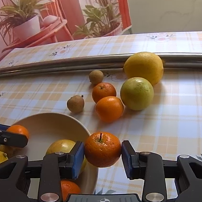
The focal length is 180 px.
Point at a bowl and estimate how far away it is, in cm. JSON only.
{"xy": [53, 125], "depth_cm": 26.3}
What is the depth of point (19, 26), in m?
0.72
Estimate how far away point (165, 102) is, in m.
0.26
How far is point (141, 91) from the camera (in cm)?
23.6
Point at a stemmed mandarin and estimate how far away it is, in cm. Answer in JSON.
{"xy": [103, 149], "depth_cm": 13.0}
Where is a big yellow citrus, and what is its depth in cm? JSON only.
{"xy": [143, 68], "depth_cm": 25.9}
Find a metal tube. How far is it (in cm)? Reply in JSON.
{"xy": [63, 69], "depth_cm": 38.1}
